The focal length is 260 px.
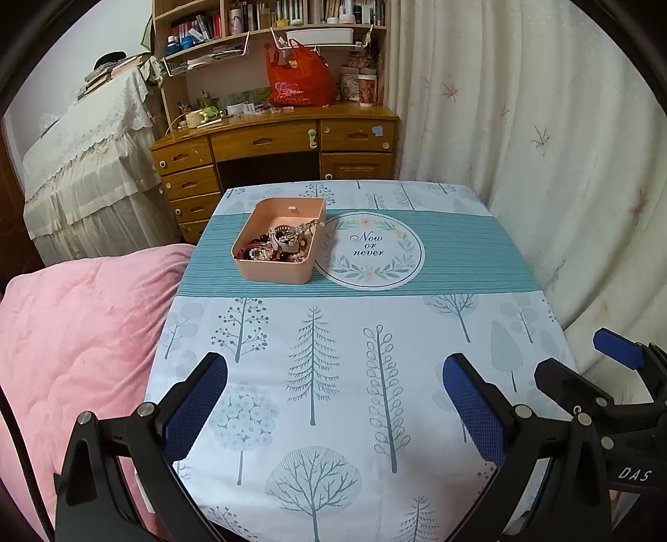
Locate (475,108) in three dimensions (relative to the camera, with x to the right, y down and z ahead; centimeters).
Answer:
(39.4, -48.2, 50.5)

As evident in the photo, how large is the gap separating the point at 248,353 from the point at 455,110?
2.748 ft

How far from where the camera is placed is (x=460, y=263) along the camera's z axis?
41.5 cm

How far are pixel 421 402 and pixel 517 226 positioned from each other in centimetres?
43.4

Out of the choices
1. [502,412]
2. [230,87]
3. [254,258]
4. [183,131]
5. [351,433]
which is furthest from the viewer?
[230,87]

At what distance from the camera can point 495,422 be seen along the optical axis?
62 mm

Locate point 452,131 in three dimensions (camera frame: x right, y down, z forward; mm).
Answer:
(378, -477, 640)

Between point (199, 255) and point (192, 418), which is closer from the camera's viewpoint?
point (192, 418)

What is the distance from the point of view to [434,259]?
42.2 cm

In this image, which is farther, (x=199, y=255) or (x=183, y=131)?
(x=183, y=131)

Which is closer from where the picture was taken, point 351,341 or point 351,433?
point 351,433

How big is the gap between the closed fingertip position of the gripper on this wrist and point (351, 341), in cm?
20.1

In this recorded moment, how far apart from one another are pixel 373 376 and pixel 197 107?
1.69 metres

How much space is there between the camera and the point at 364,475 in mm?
215

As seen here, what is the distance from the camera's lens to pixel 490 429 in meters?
0.06

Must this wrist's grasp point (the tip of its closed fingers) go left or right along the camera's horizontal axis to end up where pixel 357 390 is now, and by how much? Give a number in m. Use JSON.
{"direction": "right", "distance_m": 0.029}

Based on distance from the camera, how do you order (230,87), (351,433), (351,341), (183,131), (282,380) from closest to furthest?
(351,433), (282,380), (351,341), (183,131), (230,87)

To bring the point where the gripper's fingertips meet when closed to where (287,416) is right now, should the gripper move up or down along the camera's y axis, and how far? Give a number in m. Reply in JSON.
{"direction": "down", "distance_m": 0.118}

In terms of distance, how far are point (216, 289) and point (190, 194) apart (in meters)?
1.02

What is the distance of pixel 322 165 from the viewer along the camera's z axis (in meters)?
1.09

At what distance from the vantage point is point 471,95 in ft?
1.62

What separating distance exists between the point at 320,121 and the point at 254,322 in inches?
36.83

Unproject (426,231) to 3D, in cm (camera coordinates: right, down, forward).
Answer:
(18.5, -10.2, 47.5)

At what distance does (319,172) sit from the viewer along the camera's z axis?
3.911 feet

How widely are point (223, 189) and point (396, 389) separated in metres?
1.23

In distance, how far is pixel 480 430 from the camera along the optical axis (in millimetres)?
69

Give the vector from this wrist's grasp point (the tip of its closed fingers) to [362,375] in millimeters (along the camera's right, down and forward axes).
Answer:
(36, 77, 163)
